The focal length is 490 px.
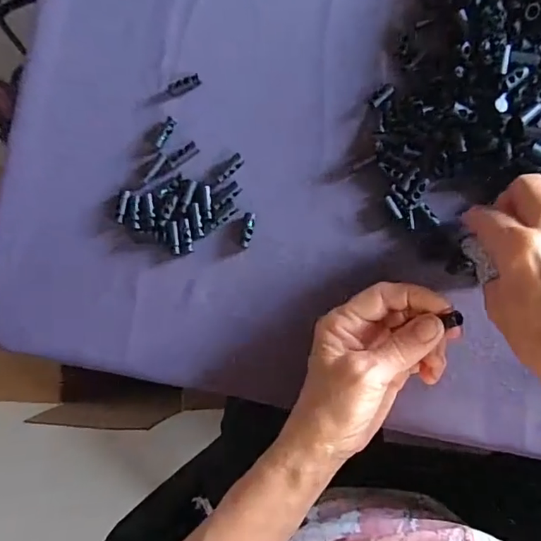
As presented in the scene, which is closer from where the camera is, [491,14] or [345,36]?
[491,14]

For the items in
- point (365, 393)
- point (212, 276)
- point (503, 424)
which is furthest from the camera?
point (212, 276)

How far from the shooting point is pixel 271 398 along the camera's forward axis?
341 millimetres

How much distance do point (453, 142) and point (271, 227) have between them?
5.30 inches

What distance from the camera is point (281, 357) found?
343 millimetres

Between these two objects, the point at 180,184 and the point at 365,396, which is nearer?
the point at 365,396

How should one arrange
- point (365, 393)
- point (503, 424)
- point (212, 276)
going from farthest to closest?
point (212, 276)
point (503, 424)
point (365, 393)

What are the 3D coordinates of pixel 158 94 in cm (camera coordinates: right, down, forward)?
(-8.3, -13.1, 37.8)

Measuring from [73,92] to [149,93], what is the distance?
5.8 cm

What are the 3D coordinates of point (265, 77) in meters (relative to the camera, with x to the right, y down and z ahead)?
(-0.003, -0.141, 0.367)

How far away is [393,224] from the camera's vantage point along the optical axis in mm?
330

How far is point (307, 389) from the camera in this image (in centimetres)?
28.4

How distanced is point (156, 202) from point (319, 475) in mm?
218

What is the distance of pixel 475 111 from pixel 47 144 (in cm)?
30.7

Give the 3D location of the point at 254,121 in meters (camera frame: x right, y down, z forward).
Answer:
(-0.010, -0.107, 0.362)

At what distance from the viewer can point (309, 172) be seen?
0.35 metres

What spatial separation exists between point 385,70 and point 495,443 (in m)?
0.26

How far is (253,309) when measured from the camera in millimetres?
347

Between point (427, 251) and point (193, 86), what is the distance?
20.9 cm

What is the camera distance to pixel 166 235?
361 mm

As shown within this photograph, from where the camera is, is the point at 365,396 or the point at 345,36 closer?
the point at 365,396

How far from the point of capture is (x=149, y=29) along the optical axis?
1.288 ft

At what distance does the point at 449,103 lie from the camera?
0.32 meters
